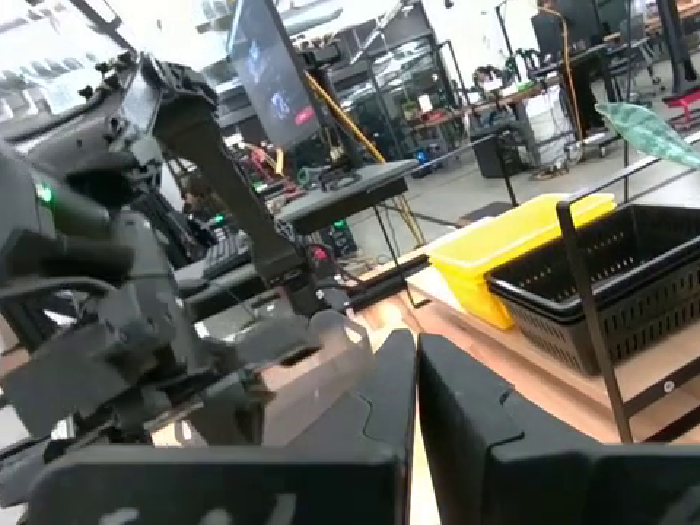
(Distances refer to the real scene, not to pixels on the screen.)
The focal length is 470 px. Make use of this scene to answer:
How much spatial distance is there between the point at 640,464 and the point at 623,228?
1.477 feet

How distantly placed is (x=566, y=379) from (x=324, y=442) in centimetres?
34.5

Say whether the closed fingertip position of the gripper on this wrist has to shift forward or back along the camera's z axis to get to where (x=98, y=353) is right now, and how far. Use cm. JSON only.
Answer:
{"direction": "forward", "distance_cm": 12.1}

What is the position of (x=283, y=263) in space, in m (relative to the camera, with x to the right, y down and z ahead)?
(-0.096, 0.001, 0.699)

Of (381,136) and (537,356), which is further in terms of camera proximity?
(381,136)

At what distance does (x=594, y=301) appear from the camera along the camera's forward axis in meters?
0.277

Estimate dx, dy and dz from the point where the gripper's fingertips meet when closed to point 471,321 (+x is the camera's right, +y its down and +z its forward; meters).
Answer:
(0.115, 0.045, 0.393)

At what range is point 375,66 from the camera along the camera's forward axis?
170.69 inches

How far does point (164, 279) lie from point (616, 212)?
37.8 centimetres

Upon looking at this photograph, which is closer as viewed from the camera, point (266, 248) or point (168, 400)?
point (168, 400)

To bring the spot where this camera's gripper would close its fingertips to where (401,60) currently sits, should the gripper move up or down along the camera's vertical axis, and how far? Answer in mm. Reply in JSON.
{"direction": "up", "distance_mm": 1882}

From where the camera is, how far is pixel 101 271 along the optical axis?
0.270 metres

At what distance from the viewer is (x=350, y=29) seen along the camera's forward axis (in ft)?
14.000

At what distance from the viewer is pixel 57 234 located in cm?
23.7

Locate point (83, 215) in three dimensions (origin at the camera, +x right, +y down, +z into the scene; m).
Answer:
(-0.139, -0.025, 0.254)

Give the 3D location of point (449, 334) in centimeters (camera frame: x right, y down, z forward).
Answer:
(12.0, 8.6, 56.0)

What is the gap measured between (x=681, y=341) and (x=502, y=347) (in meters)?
0.184

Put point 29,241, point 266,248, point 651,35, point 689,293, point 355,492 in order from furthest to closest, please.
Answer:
point 651,35, point 266,248, point 689,293, point 29,241, point 355,492

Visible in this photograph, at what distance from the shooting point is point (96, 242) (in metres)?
0.265

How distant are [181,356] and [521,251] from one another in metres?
0.287

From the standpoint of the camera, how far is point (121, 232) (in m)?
0.291

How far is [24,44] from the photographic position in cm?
403.0

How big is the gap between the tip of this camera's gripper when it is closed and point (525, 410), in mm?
45

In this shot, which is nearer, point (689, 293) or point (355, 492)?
point (355, 492)

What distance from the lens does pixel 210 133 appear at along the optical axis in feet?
1.828

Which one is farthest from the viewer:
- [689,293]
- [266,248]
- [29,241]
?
[266,248]

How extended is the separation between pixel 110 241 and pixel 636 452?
291mm
